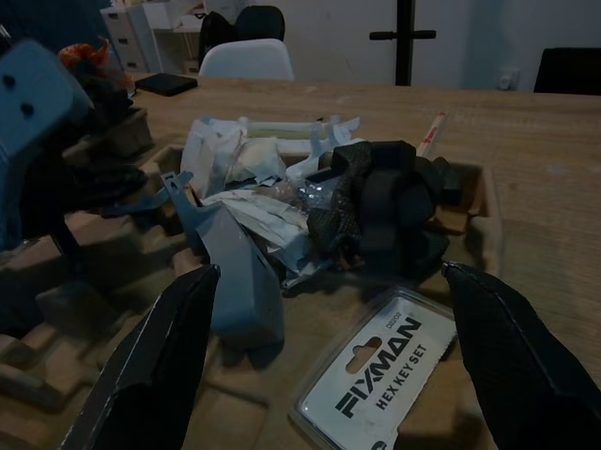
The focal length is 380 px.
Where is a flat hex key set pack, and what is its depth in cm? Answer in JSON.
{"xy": [381, 370], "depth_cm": 19.0}
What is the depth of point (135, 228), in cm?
29.0
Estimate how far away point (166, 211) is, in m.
0.32
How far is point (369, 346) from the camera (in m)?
0.20
